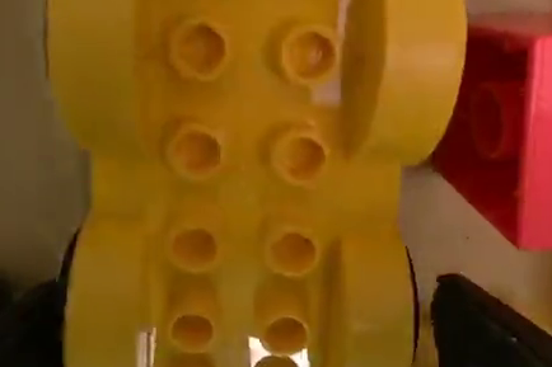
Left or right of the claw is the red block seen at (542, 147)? right
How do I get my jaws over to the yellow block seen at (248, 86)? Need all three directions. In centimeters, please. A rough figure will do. 0 cm to the left, 5 cm up and 0 cm back
